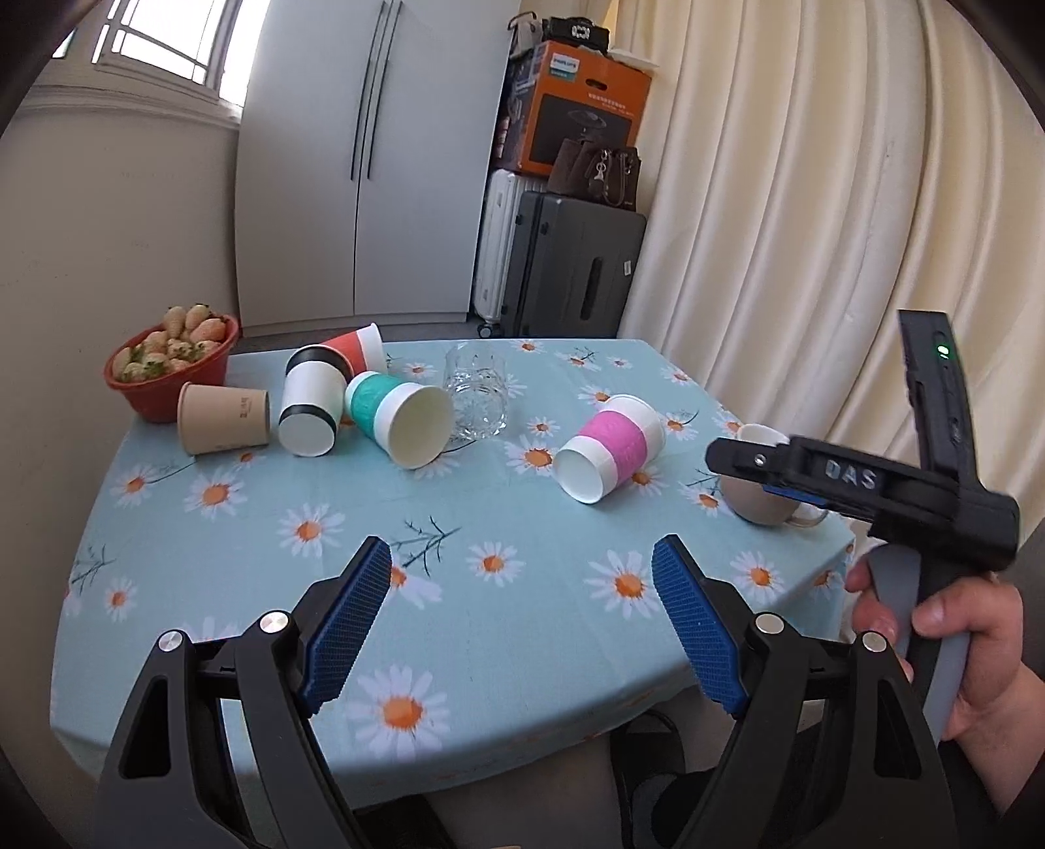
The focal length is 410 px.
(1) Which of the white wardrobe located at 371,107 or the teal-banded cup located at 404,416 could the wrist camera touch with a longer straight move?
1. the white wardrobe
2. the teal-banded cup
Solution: 1
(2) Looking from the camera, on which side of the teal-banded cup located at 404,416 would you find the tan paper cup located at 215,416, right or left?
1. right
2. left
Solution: 2
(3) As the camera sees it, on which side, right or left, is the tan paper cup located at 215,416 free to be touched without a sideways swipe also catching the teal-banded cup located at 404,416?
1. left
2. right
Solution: 1
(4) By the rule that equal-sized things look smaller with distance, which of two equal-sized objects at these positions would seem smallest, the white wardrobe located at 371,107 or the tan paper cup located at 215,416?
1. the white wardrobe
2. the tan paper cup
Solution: 1
